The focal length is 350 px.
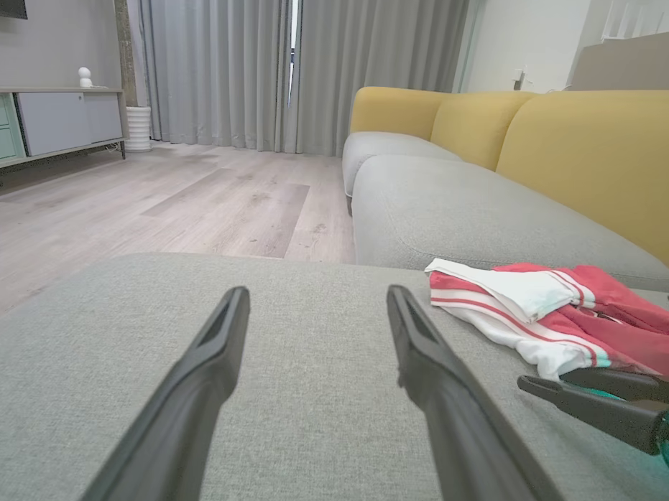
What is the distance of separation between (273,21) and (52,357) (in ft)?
12.018

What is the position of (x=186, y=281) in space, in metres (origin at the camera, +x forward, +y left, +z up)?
(0.376, 0.162, -0.033)

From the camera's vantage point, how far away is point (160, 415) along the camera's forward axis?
5.9 cm

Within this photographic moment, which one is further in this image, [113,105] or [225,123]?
[225,123]

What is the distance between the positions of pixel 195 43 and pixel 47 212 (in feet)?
8.194

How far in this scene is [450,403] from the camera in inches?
2.74

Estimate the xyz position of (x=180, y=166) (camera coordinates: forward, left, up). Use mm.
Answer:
(2604, 1154, 633)

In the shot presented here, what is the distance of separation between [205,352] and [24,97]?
2337mm

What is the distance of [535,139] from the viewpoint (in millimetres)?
1343

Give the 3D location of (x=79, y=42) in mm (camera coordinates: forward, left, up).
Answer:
(2444, 1841, 1510)

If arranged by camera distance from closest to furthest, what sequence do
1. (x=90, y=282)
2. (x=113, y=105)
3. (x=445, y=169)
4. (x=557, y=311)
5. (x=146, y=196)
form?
(x=557, y=311) → (x=90, y=282) → (x=445, y=169) → (x=146, y=196) → (x=113, y=105)

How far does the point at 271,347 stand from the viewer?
0.277 metres

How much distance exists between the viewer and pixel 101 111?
228.2 cm

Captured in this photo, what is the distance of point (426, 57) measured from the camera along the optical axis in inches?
131.12

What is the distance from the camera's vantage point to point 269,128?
354.1cm

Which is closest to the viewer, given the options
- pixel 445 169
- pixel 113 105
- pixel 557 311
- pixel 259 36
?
pixel 557 311

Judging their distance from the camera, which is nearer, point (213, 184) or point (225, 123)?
point (213, 184)

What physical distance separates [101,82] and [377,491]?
3478 mm

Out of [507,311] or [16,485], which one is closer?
[16,485]

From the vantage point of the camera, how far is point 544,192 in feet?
4.006

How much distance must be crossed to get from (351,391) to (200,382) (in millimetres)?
193

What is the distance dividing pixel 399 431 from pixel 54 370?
24.8 centimetres

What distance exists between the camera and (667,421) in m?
0.169
